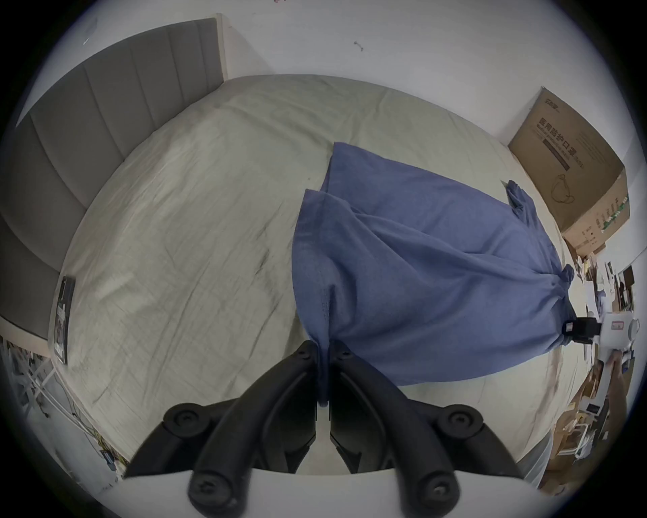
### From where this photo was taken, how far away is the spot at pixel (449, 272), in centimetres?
18.4 centimetres from the camera.

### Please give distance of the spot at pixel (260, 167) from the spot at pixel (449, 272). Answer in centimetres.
roughly 27.3 centimetres

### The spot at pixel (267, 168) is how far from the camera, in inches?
9.3 inches.

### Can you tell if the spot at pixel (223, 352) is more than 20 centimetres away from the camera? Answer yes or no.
No

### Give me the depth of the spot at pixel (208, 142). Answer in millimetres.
Its depth is about 265 millimetres.

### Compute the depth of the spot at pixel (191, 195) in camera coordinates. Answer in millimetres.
Roughly 208 millimetres from the viewpoint.

